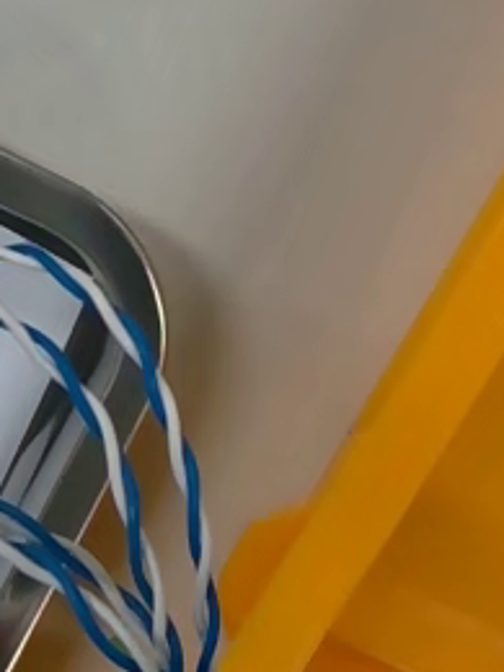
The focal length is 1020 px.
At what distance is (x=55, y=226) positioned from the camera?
229mm

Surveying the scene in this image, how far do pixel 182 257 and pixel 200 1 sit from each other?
0.213 feet

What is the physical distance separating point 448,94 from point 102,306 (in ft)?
0.333

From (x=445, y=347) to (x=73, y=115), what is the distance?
0.373 feet

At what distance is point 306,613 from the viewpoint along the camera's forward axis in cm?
21.8

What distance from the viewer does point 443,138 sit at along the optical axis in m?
0.259

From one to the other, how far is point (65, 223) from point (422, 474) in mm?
95

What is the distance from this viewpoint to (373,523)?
213mm

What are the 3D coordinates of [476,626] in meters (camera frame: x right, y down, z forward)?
(0.063, 0.081, 0.295)

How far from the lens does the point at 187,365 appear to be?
27.4cm

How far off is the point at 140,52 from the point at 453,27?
0.256 feet

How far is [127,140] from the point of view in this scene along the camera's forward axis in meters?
0.257

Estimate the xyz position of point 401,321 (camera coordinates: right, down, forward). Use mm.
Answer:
(39, -4, 272)

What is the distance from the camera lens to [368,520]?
213 mm

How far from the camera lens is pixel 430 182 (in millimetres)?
262

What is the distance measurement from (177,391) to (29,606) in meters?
0.066

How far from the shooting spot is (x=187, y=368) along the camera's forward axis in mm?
274

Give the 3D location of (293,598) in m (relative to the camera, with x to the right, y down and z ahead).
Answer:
(0.008, 0.054, 0.217)
